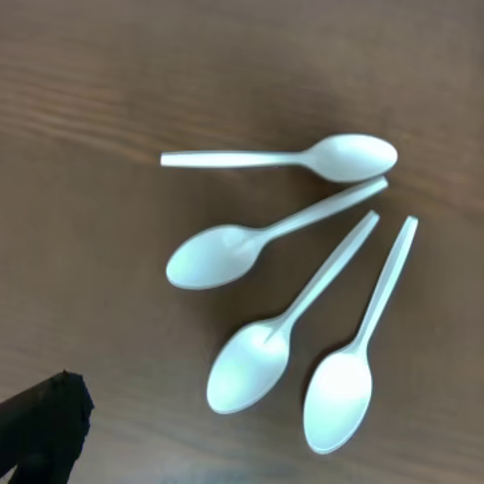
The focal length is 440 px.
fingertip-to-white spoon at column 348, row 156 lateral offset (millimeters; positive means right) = 44
